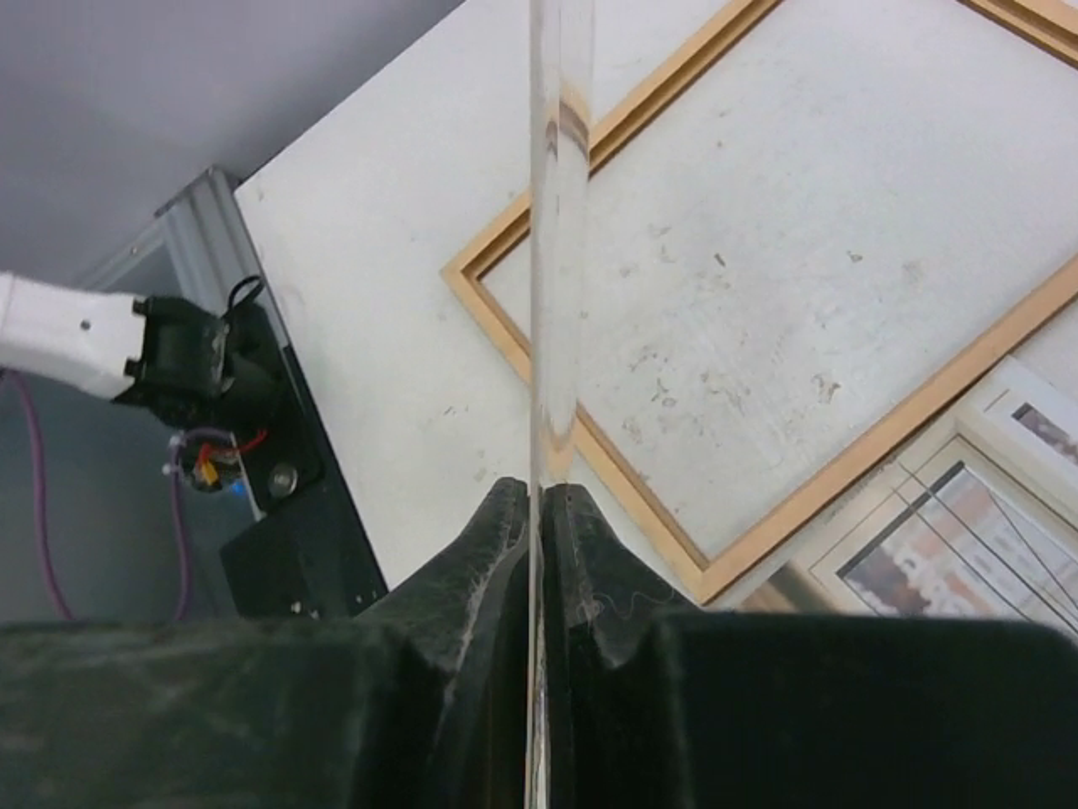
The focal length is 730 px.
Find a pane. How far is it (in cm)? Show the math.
Position in the image: (834, 211)
Opposite edges: (592, 412), (1026, 46)
Apparent size = sqrt((1026 - 592)^2 + (412 - 46)^2) = 568 px
Real size: about 39.1 cm
Distance = focal length * real size / apparent size = 730 * 39.1 / 568 = 50.3 cm
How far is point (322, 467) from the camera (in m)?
0.615
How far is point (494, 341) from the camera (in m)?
0.578
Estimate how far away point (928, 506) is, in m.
0.441
